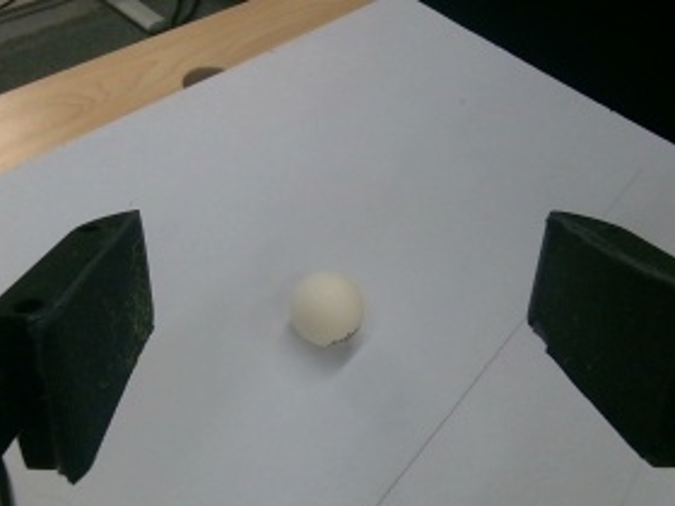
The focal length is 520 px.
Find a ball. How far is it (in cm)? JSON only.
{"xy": [329, 309], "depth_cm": 26.7}
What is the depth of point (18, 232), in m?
0.306
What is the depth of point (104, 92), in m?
0.423
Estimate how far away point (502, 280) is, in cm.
34.2
